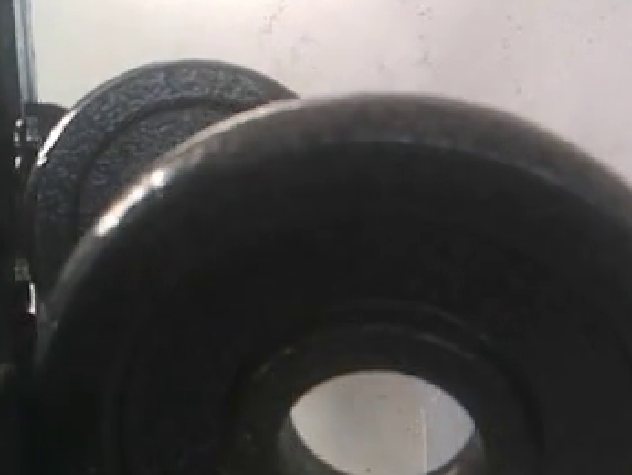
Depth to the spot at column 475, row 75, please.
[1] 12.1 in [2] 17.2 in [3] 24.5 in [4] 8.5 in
1
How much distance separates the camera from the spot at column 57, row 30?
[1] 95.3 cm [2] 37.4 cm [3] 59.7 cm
3
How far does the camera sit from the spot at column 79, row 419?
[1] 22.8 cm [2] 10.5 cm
2
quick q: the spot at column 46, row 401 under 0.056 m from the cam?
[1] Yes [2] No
2
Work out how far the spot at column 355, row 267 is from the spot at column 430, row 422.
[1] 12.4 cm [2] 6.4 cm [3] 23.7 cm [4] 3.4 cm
3
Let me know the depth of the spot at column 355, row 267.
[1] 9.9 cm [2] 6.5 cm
1
